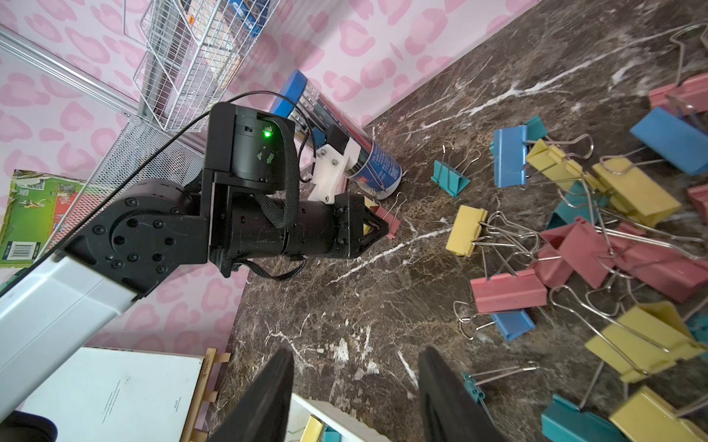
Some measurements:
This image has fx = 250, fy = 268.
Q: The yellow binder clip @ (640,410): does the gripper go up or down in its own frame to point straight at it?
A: down
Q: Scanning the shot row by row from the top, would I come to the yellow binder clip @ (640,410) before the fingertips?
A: No.
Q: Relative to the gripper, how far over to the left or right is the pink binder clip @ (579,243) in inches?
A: 6.0 right
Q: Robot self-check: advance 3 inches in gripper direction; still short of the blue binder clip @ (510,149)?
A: Yes.
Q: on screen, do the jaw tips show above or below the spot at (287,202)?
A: Below.
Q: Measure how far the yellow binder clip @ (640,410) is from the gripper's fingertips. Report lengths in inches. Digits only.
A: 7.2
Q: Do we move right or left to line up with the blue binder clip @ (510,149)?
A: right
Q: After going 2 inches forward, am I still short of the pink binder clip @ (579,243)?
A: Yes.
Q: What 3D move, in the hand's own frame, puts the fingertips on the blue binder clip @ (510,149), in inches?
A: 5.8 right, 1.6 up and 6.8 forward
